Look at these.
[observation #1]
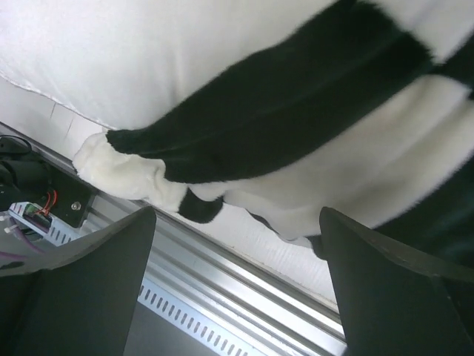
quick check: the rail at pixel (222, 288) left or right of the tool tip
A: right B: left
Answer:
B
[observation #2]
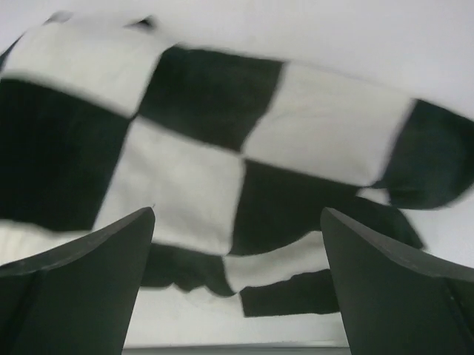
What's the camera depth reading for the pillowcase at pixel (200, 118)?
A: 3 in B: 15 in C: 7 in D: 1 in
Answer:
B
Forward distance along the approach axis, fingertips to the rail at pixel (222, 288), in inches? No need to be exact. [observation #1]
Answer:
2 in
